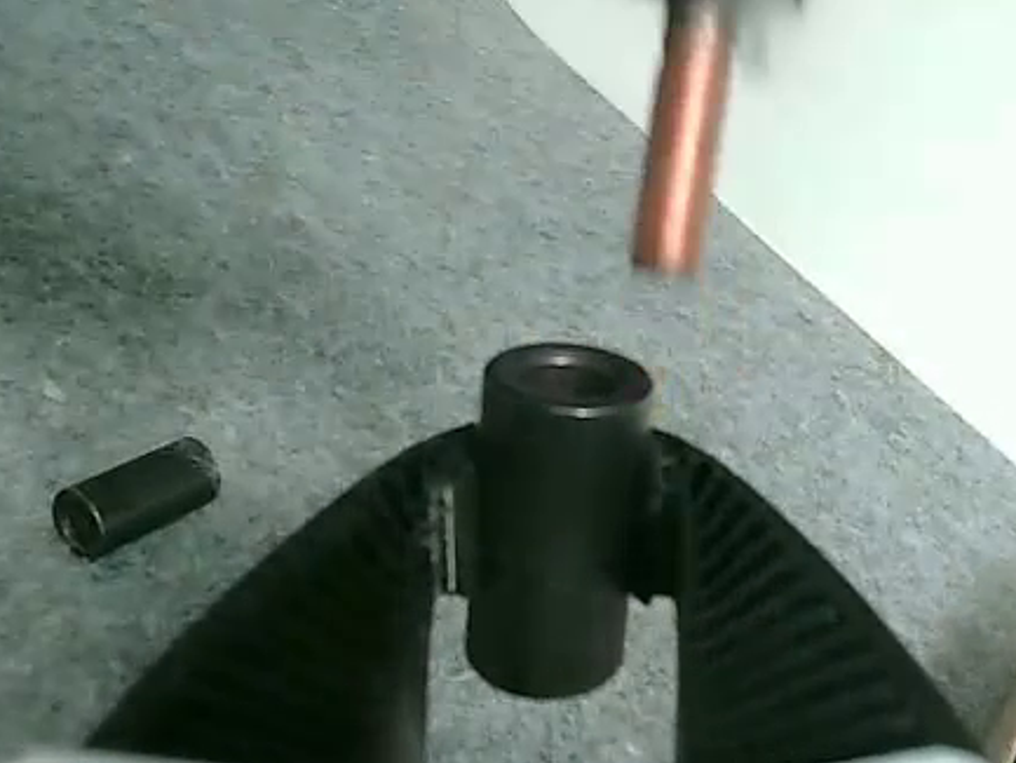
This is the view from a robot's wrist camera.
the loose sleeve at pixel (132, 496) measured width: 0.7 inches
the loose sleeve at pixel (132, 496) range from camera: 9.7 inches
point-to-point distance the black sleeve at pixel (559, 522)–the loose sleeve at pixel (132, 496): 6.8 inches
range to the black sleeve at pixel (559, 522): 4.4 inches
